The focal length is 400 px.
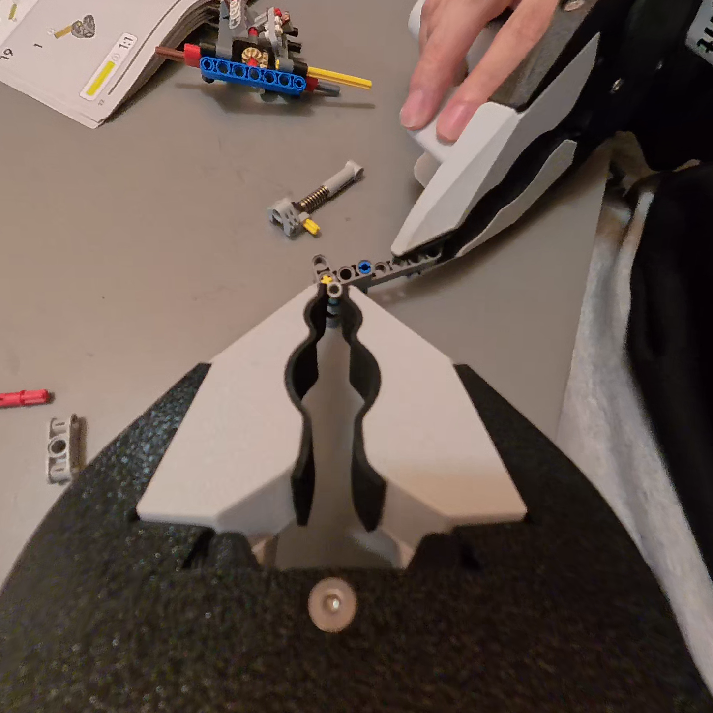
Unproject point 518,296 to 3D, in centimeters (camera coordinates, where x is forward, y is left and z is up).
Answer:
(20.1, -8.0, 3.1)

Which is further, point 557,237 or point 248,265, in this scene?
point 557,237

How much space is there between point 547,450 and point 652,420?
19.4 cm

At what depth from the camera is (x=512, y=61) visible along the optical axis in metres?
0.146

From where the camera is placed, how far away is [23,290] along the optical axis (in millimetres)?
160

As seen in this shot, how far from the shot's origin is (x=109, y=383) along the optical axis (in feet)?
0.503

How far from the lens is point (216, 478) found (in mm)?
70

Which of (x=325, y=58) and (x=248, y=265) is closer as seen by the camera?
(x=248, y=265)

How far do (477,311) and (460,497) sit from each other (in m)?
0.138

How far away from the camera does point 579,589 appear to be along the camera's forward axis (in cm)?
5.9

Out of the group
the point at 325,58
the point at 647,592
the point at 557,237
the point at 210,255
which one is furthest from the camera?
the point at 325,58

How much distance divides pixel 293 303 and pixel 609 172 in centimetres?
25.8

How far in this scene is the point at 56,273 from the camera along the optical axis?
0.165 m

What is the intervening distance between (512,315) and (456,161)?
81 millimetres

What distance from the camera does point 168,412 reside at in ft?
0.269

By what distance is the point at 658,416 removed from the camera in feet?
0.725

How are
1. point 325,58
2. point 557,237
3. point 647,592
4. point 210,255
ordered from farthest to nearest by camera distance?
point 325,58 > point 557,237 > point 210,255 > point 647,592

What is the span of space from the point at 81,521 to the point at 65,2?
0.978 feet

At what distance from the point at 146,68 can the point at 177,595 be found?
26.4cm

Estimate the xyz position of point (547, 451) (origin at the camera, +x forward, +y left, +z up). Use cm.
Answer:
(7.9, -3.6, -1.7)

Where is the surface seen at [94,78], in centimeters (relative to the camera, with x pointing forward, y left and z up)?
(20.0, 14.4, 15.3)

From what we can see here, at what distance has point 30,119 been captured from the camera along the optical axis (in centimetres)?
19.2
